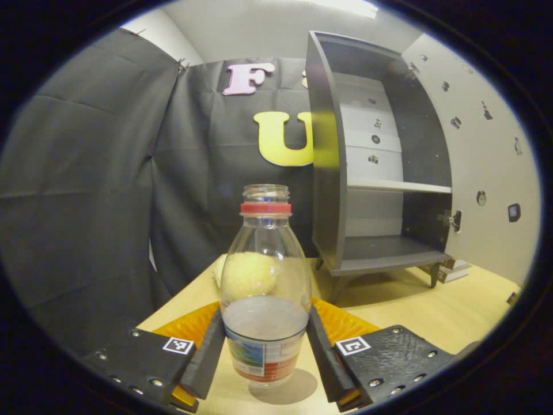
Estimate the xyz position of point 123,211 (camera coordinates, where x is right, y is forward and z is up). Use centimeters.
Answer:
(-60.9, 55.0, -1.3)

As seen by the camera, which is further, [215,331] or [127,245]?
[127,245]

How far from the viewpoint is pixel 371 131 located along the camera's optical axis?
606 millimetres

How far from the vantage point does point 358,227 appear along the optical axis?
61.6cm

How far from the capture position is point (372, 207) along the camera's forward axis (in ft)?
2.003

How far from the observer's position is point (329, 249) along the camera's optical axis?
422 millimetres

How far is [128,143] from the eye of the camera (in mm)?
551

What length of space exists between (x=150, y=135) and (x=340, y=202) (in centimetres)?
88.7

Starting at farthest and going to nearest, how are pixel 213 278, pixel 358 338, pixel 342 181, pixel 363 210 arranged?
pixel 363 210
pixel 213 278
pixel 342 181
pixel 358 338

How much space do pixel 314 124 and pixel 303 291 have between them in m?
0.664

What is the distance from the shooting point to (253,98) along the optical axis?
78.1 centimetres

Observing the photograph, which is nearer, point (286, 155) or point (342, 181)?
point (342, 181)

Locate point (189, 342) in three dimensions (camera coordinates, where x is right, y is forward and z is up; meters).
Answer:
(-0.045, 0.065, -0.083)

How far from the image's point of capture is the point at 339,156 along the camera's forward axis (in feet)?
1.112

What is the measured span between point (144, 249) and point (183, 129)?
660mm

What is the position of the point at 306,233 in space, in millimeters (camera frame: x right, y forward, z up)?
(128, 777, -125)

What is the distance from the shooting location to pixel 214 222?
2.563 feet

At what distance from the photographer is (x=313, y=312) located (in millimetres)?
108

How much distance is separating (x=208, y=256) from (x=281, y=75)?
116.2cm

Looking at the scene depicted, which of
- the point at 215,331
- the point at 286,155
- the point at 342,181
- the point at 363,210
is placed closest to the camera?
the point at 215,331

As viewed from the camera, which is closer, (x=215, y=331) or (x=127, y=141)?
(x=215, y=331)

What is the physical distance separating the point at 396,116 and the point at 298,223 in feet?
2.305

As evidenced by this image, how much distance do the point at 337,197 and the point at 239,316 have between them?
1.089 ft
